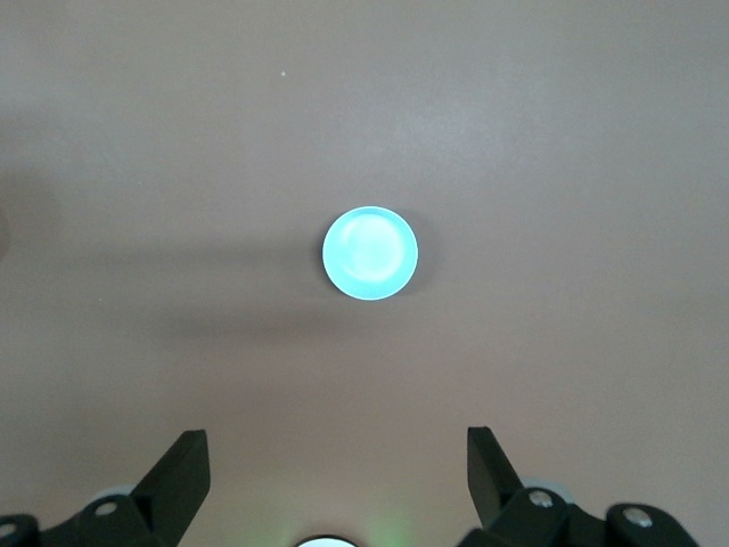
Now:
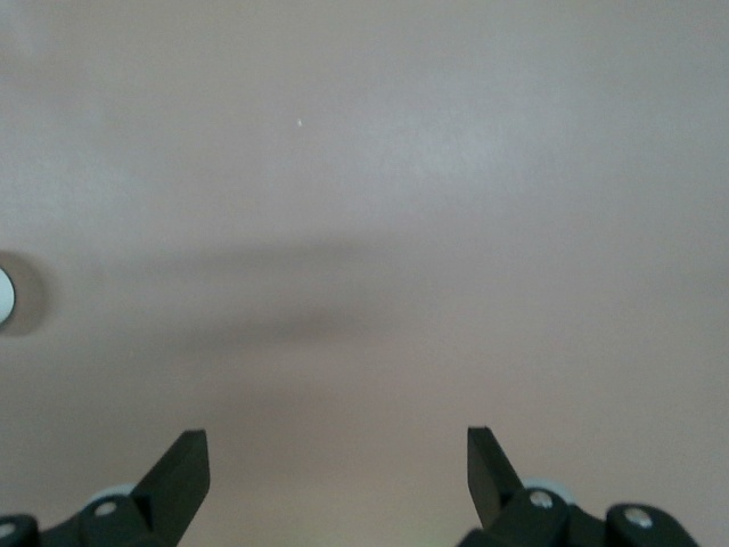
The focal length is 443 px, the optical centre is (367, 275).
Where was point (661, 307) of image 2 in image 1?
[627, 284]
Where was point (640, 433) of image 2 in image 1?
[599, 406]
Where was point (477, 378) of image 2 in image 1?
[446, 345]
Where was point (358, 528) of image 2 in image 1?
[320, 487]
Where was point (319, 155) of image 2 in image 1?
[301, 110]
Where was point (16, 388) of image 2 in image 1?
out of view
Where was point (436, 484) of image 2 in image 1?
[400, 448]
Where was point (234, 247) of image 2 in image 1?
[210, 199]
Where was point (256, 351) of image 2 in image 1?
[228, 306]
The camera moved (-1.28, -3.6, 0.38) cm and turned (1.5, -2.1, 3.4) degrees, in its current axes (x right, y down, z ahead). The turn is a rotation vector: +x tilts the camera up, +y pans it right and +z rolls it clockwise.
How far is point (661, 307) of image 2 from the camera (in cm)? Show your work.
Match in image 1: (627, 284)
Lens distortion: small
Without the rotation = (627, 284) rotated by (-1.5, 2.1, -3.4) degrees = (650, 280)
Parallax in y = 280 - 307 = -27 px
Pixels from centre = 280 - 275 = 5 px
Depth = (focal length · move down - pixels from centre · move ahead) / parallax = (443 · (-3.6) - 5 · 0.38) / (-27) = (-1594.8 - 1.9) / (-27) = -1596.7 / (-27) = 59.1 cm
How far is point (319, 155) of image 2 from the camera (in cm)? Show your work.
Match in image 1: (301, 110)
Lens distortion: small
Without the rotation = (301, 110) rotated by (-1.5, 2.1, -3.4) degrees = (309, 128)
Parallax in y = 128 - 155 = -27 px
Pixels from centre = 128 - 275 = -147 px
Depth = (focal length · move down - pixels from centre · move ahead) / parallax = (443 · (-3.6) - (-147) · 0.38) / (-27) = (-1594.8 - (-55.86)) / (-27) = -1538.94 / (-27) = 57.0 cm
